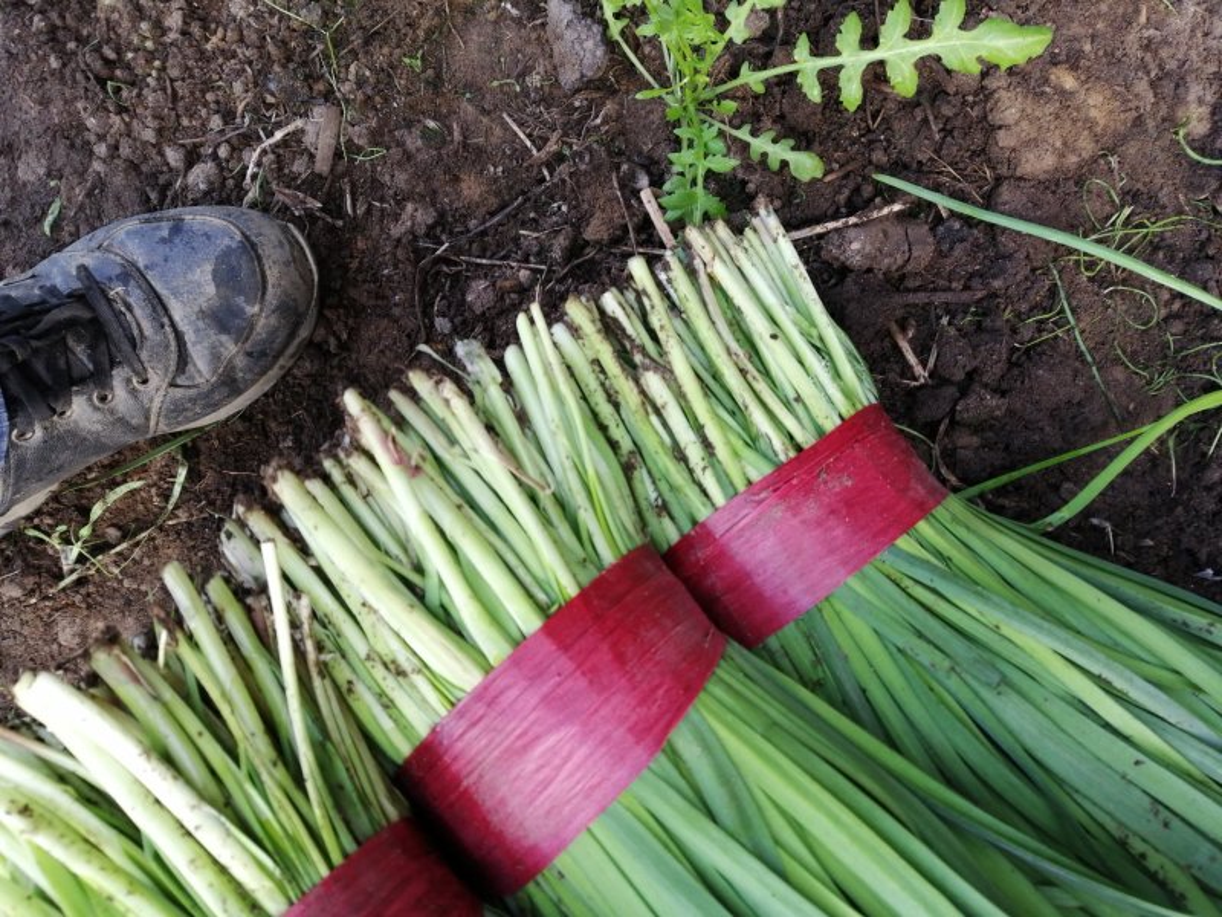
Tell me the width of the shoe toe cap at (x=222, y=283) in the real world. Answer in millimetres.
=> 101
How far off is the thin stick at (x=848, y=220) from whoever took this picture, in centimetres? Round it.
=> 61
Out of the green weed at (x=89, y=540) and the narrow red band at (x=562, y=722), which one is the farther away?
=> green weed
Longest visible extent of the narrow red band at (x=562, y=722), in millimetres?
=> 125
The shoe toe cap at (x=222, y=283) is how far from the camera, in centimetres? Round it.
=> 62
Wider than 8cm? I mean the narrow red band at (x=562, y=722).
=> no
